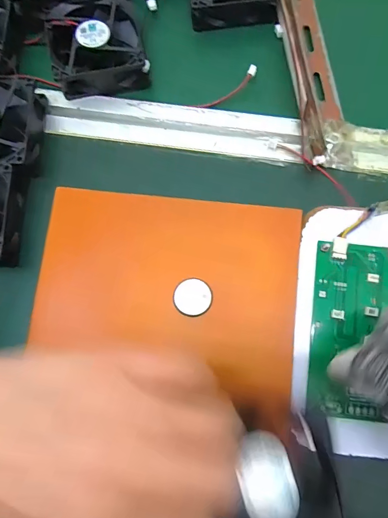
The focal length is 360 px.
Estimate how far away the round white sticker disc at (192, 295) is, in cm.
27.4
